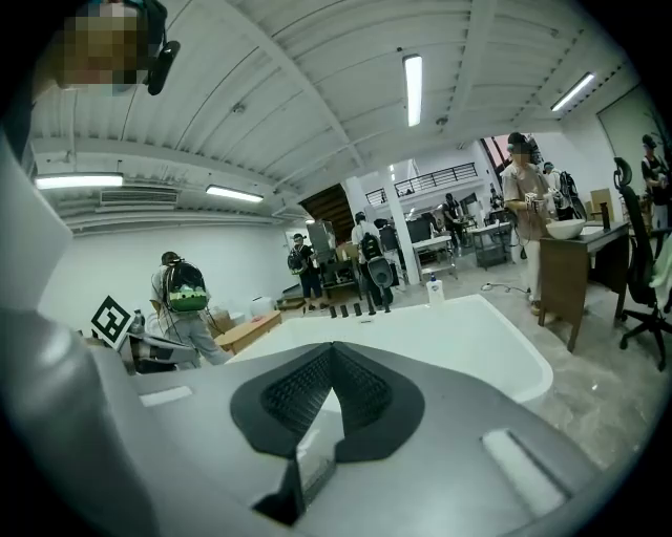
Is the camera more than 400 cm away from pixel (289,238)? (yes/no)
Yes

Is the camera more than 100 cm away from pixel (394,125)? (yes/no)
Yes

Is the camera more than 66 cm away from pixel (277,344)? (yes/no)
Yes

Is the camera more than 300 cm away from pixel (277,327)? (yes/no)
No

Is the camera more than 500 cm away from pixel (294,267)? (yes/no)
No

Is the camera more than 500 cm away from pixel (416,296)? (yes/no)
No

